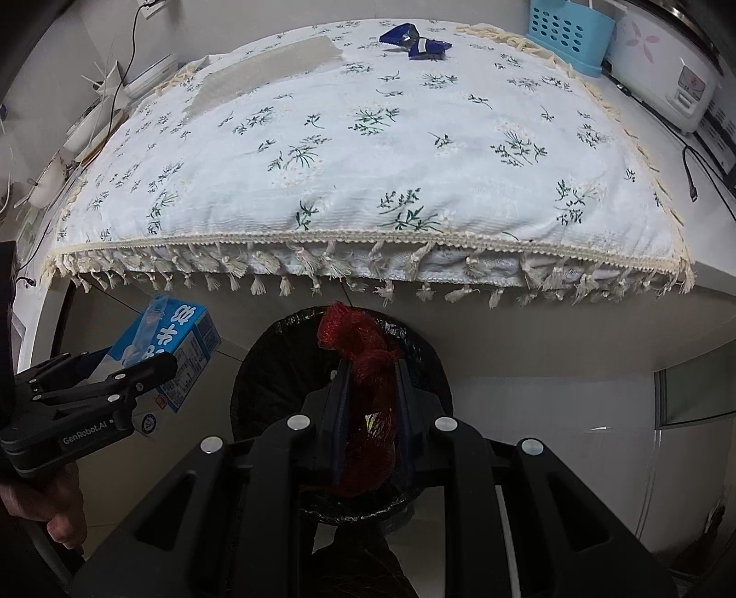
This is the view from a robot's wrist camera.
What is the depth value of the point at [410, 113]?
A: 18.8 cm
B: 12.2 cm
A
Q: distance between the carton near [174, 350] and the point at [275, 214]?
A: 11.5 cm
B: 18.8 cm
A
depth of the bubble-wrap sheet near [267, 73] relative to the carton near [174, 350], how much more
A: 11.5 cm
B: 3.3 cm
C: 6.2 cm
A
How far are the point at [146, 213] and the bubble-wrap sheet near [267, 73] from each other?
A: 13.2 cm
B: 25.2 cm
B
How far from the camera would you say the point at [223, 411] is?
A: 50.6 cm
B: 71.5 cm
B
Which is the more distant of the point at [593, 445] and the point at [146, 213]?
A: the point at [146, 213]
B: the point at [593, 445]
B
